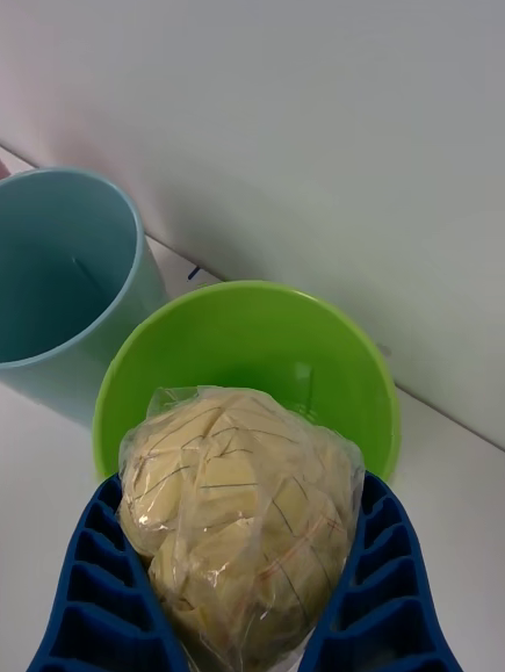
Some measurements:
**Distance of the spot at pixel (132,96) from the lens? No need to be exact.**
~39 cm.

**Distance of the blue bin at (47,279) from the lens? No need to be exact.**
~43 cm.

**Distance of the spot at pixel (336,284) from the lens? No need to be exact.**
~41 cm.

